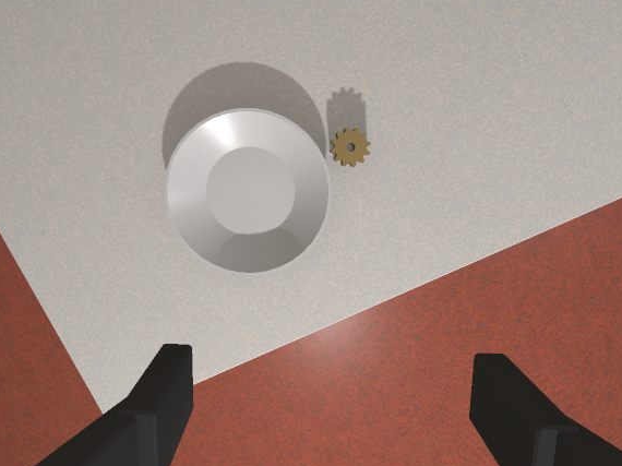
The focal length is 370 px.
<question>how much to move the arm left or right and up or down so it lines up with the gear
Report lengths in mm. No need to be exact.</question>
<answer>right by 43, up by 66</answer>
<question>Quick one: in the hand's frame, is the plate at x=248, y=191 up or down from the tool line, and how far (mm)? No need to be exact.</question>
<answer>up by 24</answer>
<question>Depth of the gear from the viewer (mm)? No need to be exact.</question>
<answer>329</answer>
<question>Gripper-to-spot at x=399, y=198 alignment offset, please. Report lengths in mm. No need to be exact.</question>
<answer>right by 86, up by 18</answer>
